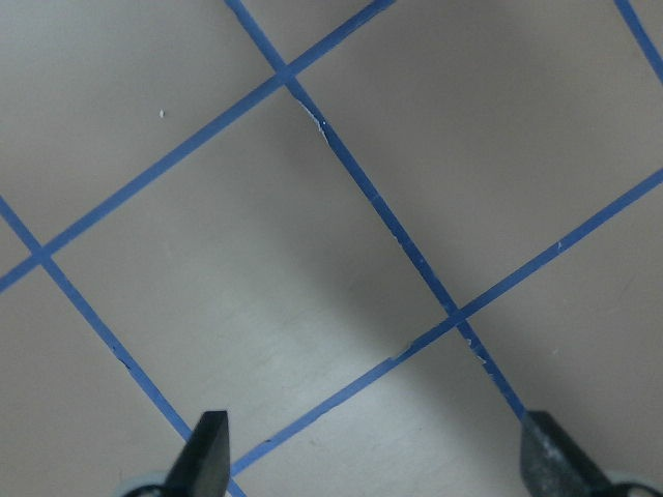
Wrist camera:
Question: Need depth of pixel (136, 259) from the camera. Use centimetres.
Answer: 39.2

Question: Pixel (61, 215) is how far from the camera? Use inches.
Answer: 15.2

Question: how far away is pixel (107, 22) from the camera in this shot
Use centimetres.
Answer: 36.8

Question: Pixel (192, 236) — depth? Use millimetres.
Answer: 391

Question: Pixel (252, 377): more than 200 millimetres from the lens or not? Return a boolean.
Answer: true

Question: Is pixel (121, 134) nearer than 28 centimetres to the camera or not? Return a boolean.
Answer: false

